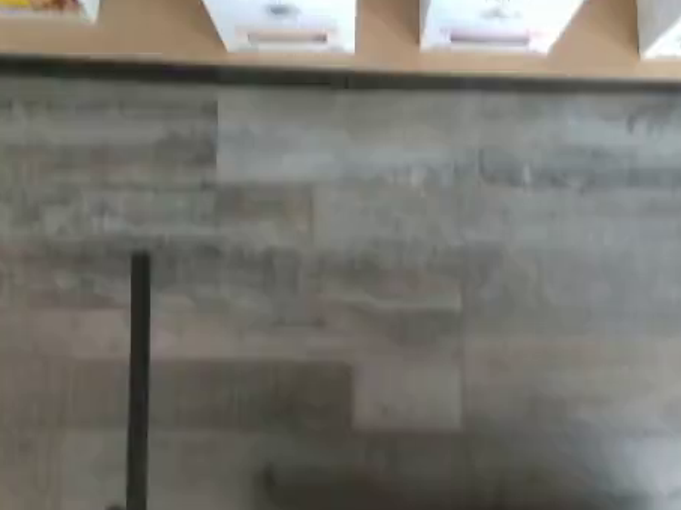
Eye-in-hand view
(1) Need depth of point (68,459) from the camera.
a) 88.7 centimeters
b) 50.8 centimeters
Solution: a
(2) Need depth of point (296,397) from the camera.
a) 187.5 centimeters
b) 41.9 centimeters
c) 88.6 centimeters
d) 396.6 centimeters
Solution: c
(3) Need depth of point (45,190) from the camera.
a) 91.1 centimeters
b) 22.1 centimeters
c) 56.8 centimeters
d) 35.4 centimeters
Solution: a
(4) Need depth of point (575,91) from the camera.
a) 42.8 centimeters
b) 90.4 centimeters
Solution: b
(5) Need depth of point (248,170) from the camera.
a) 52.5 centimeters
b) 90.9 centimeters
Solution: b
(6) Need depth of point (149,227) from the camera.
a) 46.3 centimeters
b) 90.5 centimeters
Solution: b
